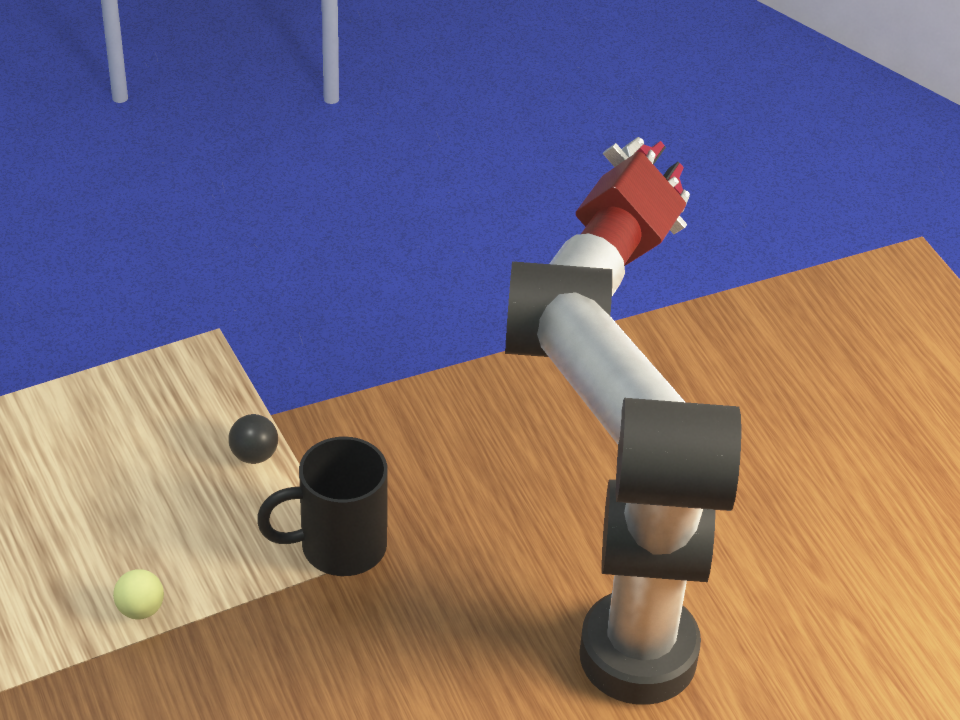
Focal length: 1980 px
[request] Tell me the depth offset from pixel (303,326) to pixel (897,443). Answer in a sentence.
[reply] That's about -1.41 meters.
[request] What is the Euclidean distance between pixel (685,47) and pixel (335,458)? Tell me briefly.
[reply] roughly 2.28 meters
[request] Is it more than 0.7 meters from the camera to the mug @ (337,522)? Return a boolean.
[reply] True
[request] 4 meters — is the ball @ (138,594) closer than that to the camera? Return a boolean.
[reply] True
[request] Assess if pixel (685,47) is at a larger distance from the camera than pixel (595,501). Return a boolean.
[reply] True
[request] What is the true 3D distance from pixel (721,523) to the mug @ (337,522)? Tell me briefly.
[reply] Around 0.34 meters.
